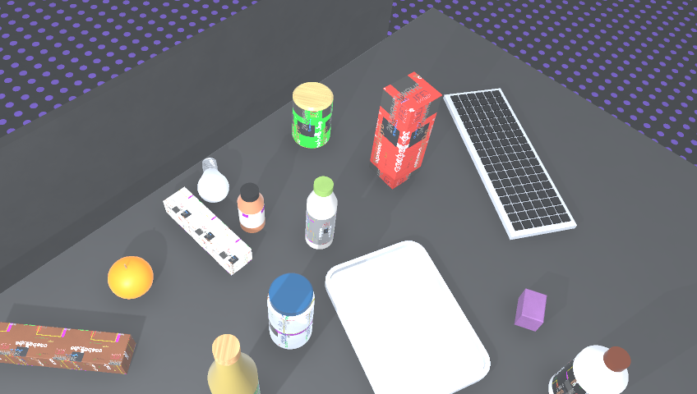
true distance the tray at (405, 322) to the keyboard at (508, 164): 39.2 cm.
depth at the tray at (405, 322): 90.0 cm.
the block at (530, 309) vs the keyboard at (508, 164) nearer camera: The block.
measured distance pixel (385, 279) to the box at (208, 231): 30.2 cm.
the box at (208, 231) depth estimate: 93.0 cm.
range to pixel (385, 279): 94.2 cm.
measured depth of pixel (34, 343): 79.7 cm.
